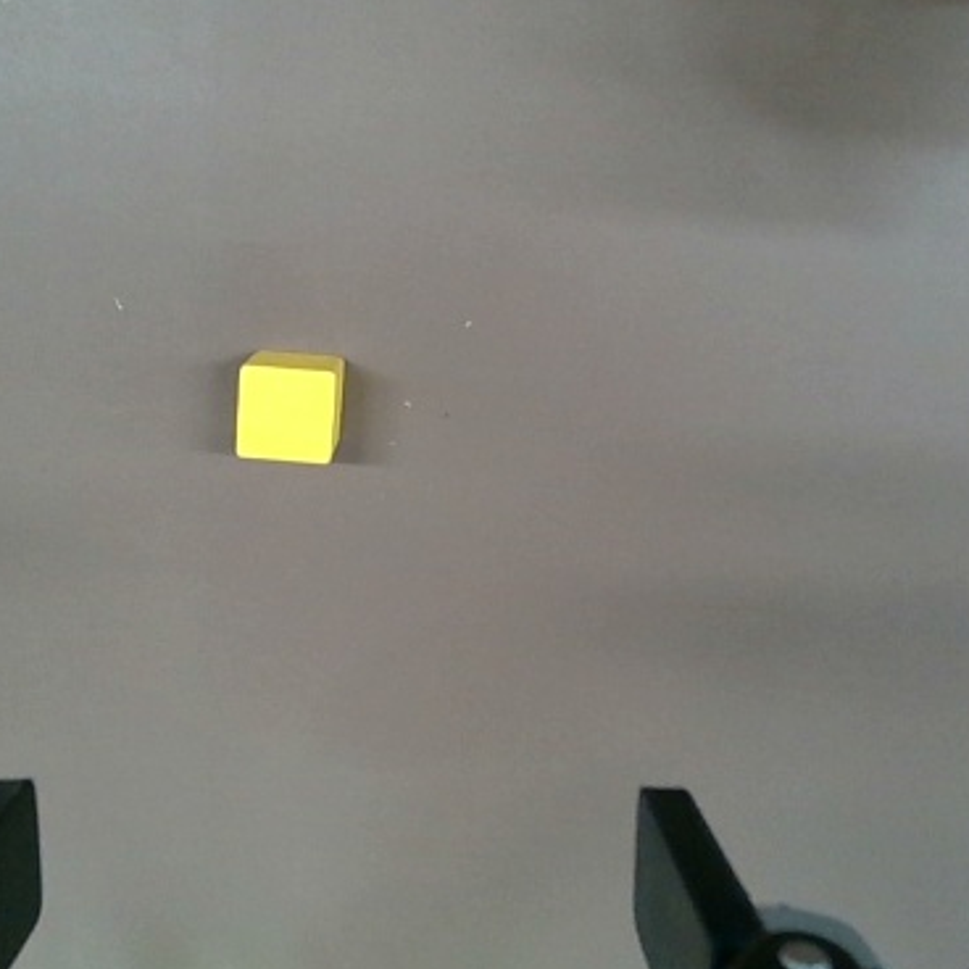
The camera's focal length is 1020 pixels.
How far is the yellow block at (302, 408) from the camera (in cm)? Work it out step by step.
Real span ≈ 5.3 cm
Edge pixels: (237, 403), (340, 411)
Apparent span = √((340 − 237)² + (411 − 403)²) = 103 px
Distance from the camera = focal length × real span ÷ apparent span = 1020 × 5.3 ÷ 103 = 52.5 cm
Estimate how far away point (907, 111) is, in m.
0.528
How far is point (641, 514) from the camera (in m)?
0.585
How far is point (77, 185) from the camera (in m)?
0.545
